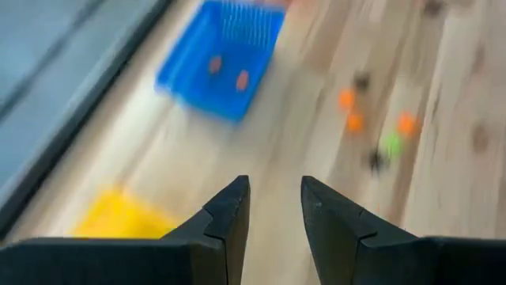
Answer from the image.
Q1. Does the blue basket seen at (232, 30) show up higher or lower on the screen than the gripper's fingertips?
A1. In the picture, the blue basket seen at (232, 30) appears higher than the gripper's fingertips.

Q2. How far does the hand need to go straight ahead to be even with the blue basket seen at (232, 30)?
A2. Close to 0.308 meters.

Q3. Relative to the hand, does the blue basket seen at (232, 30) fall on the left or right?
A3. Left, judging by the image.

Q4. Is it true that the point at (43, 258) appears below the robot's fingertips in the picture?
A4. Yes.

